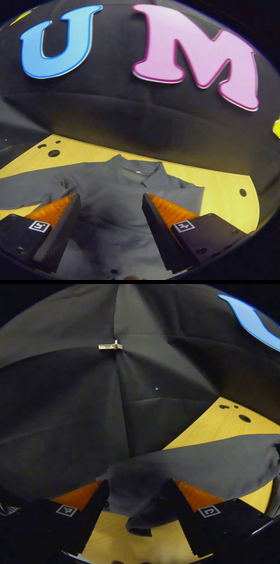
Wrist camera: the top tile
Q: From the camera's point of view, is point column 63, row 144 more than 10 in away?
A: Yes.
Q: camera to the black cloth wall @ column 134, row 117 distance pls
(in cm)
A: 36.1
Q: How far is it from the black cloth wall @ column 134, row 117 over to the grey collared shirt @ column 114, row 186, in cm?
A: 23.3
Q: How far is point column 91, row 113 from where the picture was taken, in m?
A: 0.376
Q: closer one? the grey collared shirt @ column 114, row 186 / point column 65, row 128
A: grey collared shirt @ column 114, row 186
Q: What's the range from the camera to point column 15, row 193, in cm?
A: 19.3
